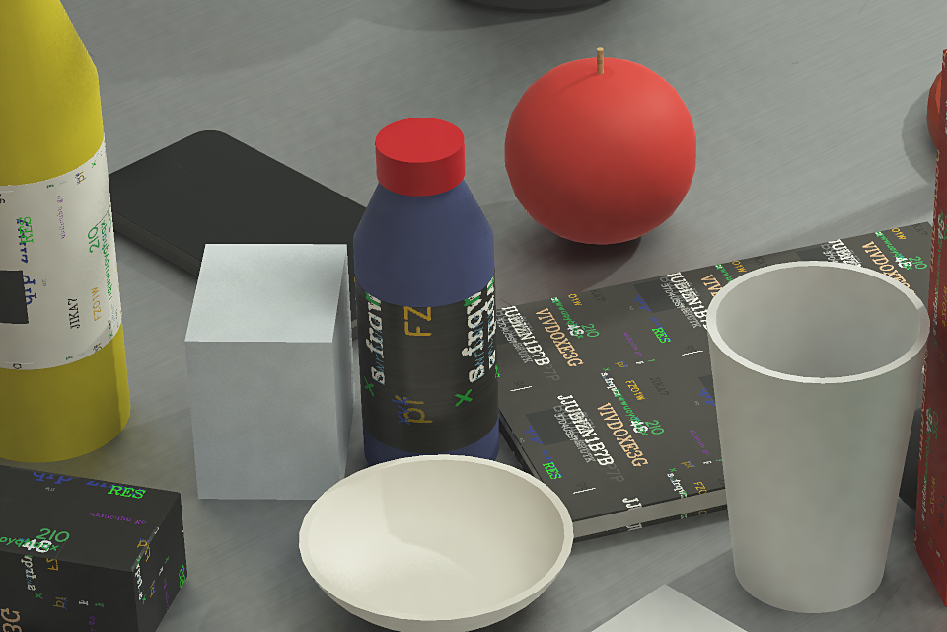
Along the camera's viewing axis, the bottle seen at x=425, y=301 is 113 cm out.
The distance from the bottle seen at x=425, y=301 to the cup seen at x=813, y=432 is 15 cm.
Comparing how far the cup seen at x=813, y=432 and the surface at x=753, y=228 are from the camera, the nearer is the cup seen at x=813, y=432.
